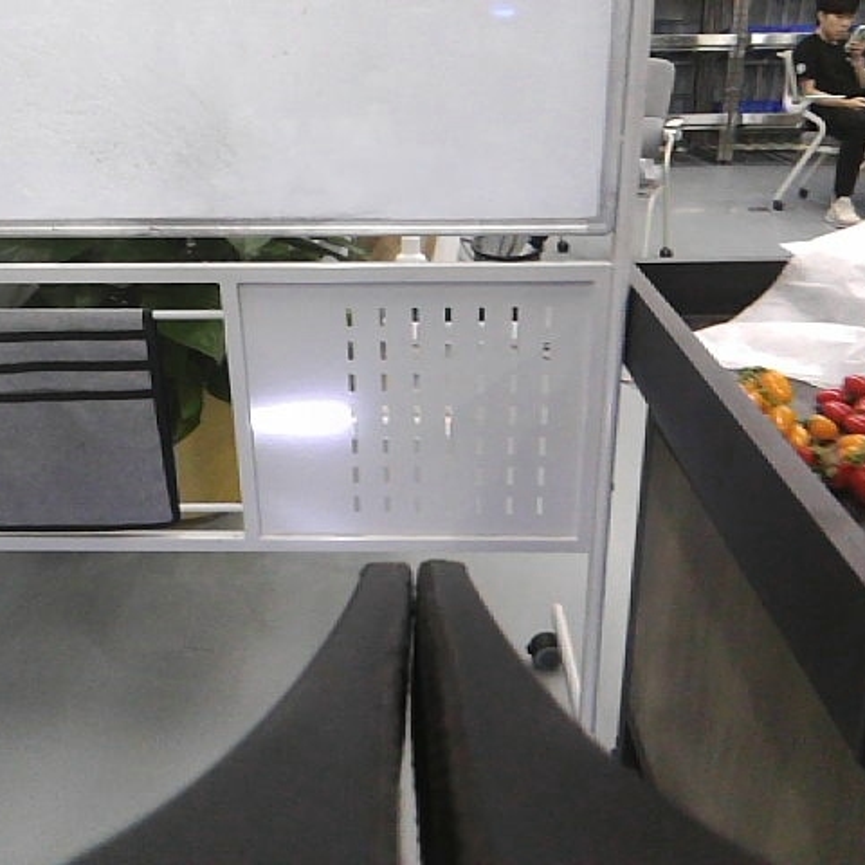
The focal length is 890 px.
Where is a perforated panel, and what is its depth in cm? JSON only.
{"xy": [417, 406], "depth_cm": 112.5}
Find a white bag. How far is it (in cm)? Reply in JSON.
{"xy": [842, 298], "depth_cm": 105.8}
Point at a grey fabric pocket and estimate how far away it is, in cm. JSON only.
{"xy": [13, 415], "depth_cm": 111.8}
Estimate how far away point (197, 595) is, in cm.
183.7
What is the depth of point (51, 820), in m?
1.29
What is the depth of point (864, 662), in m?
0.50
